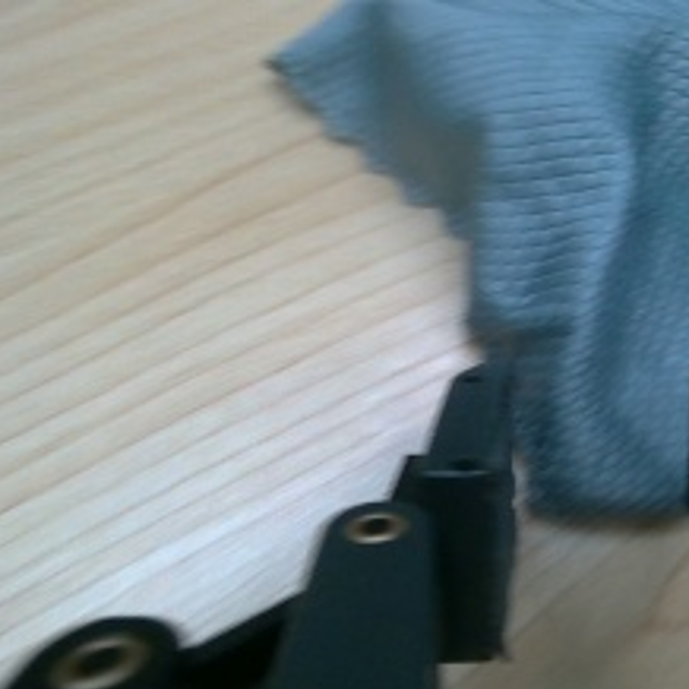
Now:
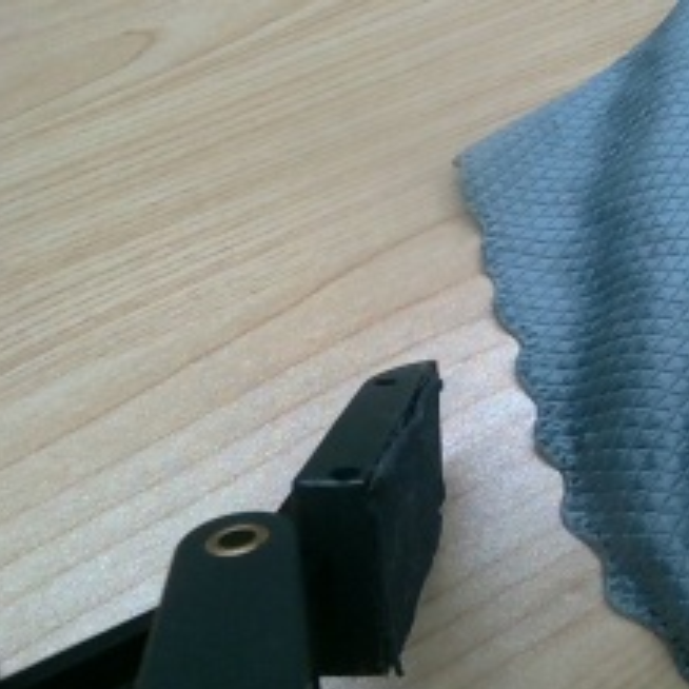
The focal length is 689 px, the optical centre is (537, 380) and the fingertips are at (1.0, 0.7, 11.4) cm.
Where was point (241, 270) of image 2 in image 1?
[115, 185]
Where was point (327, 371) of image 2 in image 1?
[191, 266]
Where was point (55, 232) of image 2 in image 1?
out of view
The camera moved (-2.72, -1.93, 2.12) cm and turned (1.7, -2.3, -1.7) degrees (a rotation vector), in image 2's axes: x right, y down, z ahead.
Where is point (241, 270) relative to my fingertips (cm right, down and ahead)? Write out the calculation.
In image 1: (115, 185)
Lens distortion: small
Without the rotation = (115, 185) rotated by (-1.7, 2.3, 1.7) degrees = (161, 199)
Disparity in x = 161 - 241 = -80 px
Pixels from centre = 161 - 537 = -376 px
Depth = (focal length * move right - pixels from centre * move ahead) / disparity = (689 * (-2.72) - (-376) * 2.12) / (-80) = (-1874.08 - (-797.12)) / (-80) = -1076.96 / (-80) = 13.5 cm
Right of the camera = (x - centre x) * depth / focal length = (241 - 537) * 13.5 / 689 = -5.8 cm
Down from the camera = (y - centre y) * depth / focal length = (270 - 380) * 13.5 / 689 = -2.2 cm
From the fingertips = (right, down, depth) - fingertips = (-5.8, -2.2, 13.5) - (1.0, 0.7, 11.4) = (-6.8, -2.9, 2.1) cm
Between the fingers? no
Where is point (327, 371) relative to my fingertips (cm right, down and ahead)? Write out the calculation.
In image 1: (191, 266)
Lens distortion: small
Without the rotation = (191, 266) rotated by (-1.7, 2.3, 1.7) degrees = (230, 279)
Disparity in x = 230 - 327 = -97 px
Pixels from centre = 230 - 537 = -307 px
Depth = (focal length * move right - pixels from centre * move ahead) / disparity = (689 * (-2.72) - (-307) * 2.12) / (-97) = (-1874.08 - (-650.84)) / (-97) = -1223.24 / (-97) = 12.6 cm
Right of the camera = (x - centre x) * depth / focal length = (327 - 537) * 12.6 / 689 = -3.8 cm
Down from the camera = (y - centre y) * depth / focal length = (371 - 380) * 12.6 / 689 = -0.2 cm
From the fingertips = (right, down, depth) - fingertips = (-3.8, -0.2, 12.6) - (1.0, 0.7, 11.4) = (-4.8, -0.9, 1.2) cm
Between the fingers? maybe
